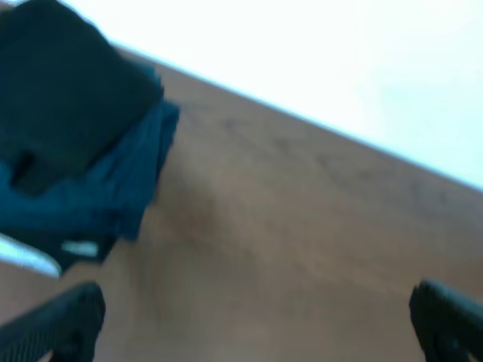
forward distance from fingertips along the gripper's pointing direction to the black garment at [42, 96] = 11in.
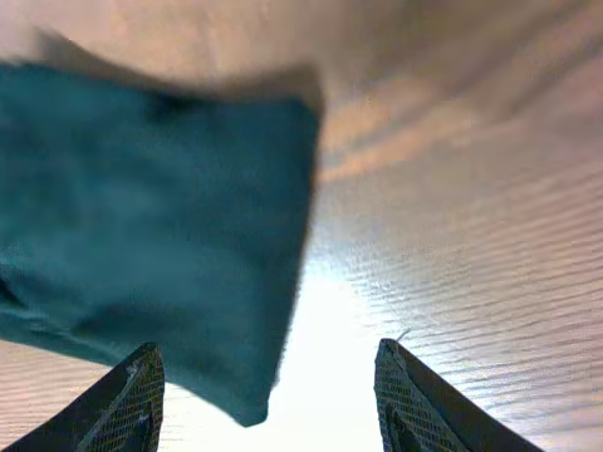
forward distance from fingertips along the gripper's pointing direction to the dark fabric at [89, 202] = 5in.
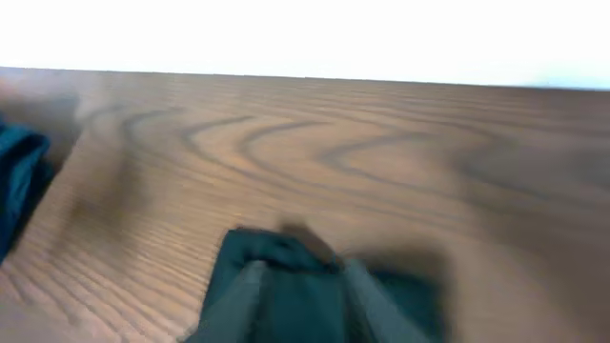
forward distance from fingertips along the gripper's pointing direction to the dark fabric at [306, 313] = 5in.
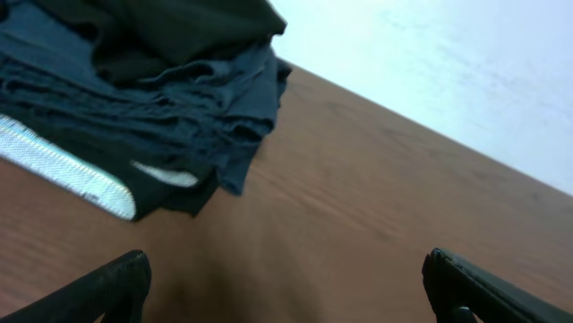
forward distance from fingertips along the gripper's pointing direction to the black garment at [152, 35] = 6in.
